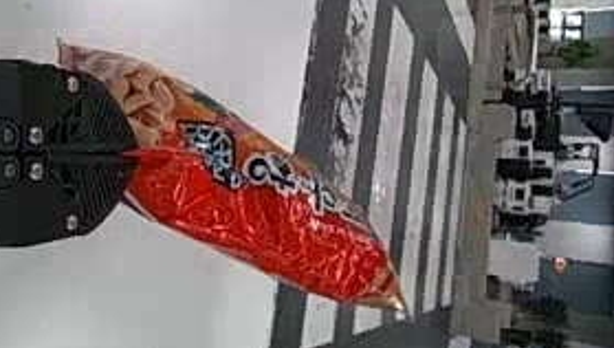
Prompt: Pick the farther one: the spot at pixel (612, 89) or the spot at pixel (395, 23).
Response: spot at pixel (612, 89)

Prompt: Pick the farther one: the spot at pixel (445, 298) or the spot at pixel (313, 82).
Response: spot at pixel (445, 298)

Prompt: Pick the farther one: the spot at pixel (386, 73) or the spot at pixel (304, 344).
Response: spot at pixel (386, 73)

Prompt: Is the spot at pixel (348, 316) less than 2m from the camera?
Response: No.

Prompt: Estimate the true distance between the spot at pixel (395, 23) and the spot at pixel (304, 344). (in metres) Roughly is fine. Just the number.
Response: 2.2

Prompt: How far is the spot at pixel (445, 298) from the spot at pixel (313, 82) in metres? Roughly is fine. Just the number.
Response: 4.2

